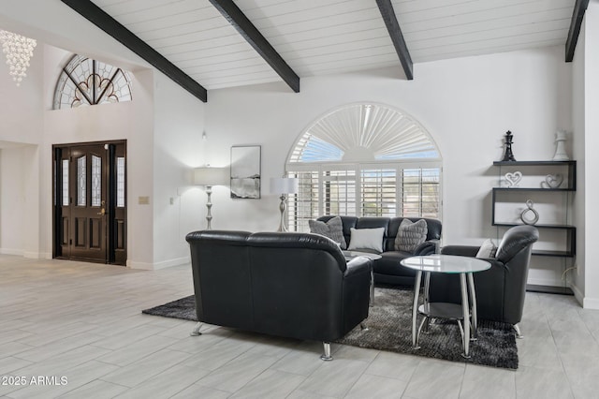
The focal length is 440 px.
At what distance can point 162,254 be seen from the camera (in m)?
6.92

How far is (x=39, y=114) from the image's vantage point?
7859 mm

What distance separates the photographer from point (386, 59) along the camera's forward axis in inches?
246

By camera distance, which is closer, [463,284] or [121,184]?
[463,284]

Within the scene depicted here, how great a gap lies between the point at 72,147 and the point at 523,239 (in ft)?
23.9

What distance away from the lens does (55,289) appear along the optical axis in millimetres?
5262

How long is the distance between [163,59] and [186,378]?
544cm

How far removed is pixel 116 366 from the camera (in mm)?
2902

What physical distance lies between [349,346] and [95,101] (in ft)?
21.0

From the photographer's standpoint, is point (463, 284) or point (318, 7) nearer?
point (463, 284)

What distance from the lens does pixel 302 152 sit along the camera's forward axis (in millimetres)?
7090

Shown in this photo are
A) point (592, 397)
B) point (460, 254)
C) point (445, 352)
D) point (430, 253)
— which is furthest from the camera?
point (430, 253)

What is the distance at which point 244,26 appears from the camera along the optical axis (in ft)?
18.3

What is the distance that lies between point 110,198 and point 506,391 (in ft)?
21.6

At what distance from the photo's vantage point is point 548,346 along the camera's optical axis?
11.0ft

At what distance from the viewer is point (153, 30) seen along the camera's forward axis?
6121 millimetres

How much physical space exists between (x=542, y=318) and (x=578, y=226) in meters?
1.41

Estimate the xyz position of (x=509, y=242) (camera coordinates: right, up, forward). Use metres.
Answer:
(1.73, -0.35, 3.57)

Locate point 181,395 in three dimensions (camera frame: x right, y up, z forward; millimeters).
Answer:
(-675, -1119, 2482)

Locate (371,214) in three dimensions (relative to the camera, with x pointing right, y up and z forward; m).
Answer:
(1.08, -0.22, 6.59)

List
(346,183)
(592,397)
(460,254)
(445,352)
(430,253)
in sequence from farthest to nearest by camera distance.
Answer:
(346,183)
(430,253)
(460,254)
(445,352)
(592,397)

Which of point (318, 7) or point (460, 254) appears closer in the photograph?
point (460, 254)

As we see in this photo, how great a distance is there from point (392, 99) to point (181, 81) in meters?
3.46
